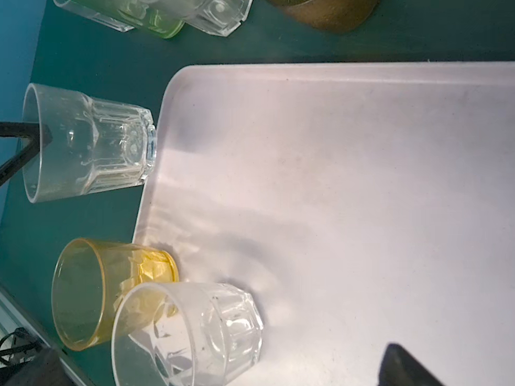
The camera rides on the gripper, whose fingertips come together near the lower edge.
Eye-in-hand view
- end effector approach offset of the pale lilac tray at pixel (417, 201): 13.3cm
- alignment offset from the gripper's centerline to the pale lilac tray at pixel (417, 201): 13.0cm to the right; 2.8cm down
